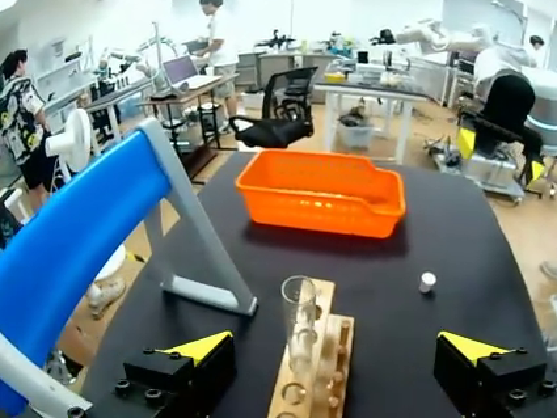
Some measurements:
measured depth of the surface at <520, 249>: 1.3 metres
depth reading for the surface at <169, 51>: 2.6 metres
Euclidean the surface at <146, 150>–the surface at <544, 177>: 3.5 metres
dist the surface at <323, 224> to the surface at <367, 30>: 4.9 metres
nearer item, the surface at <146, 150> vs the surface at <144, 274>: the surface at <146, 150>
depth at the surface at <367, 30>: 3.9 metres
